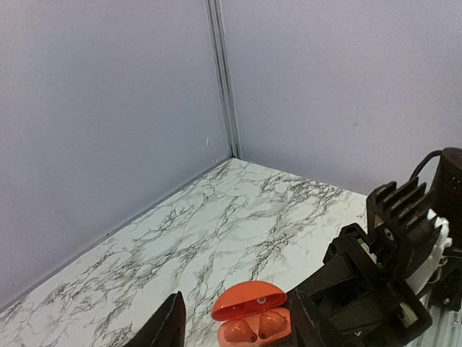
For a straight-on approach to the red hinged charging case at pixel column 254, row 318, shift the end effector 1.1 cm right and 4.5 cm down.
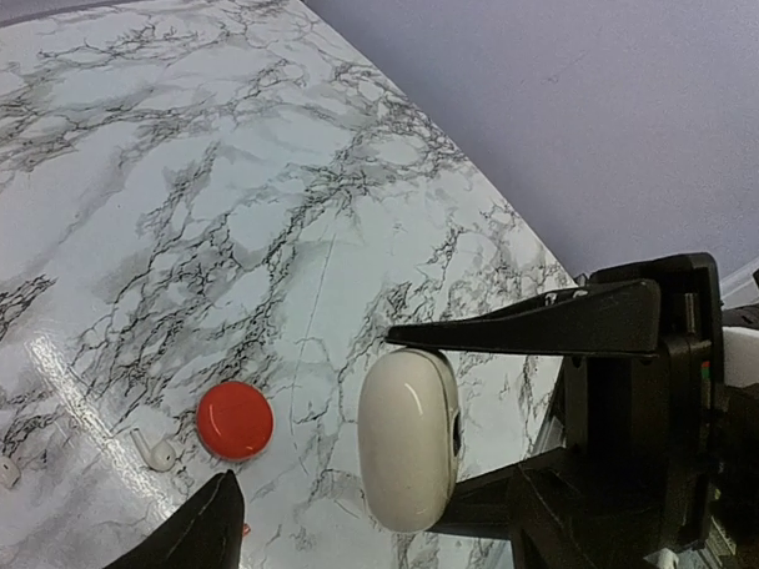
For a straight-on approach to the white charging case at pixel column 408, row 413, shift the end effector 0.8 cm right and 1.4 cm up.
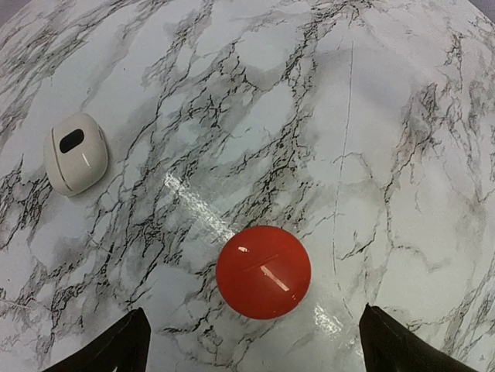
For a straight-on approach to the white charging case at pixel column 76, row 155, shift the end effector 10.7 cm left and 5.2 cm up.
